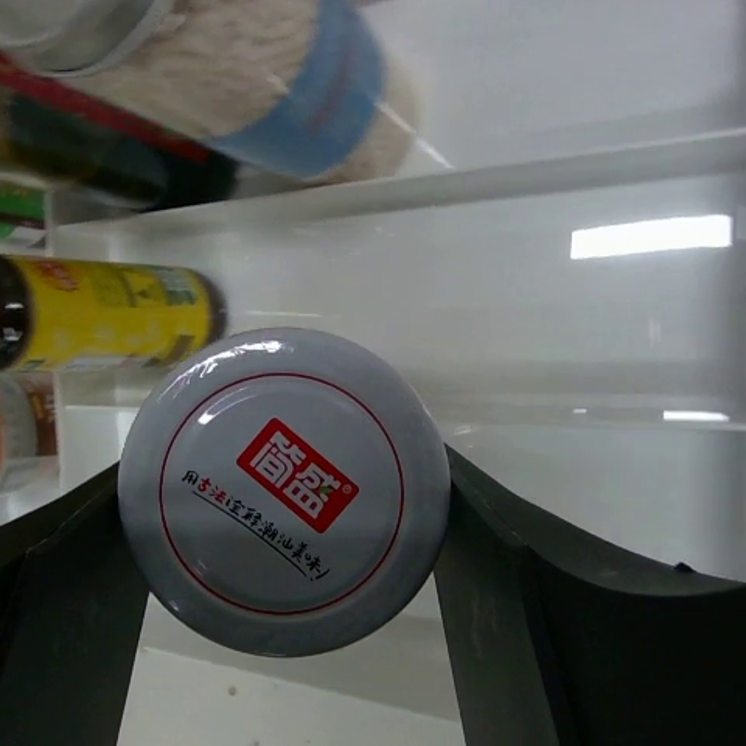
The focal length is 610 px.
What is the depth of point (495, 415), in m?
0.224
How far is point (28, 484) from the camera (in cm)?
29.0
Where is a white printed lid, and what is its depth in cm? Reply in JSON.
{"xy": [285, 474], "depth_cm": 10.2}
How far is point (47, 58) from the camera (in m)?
0.115
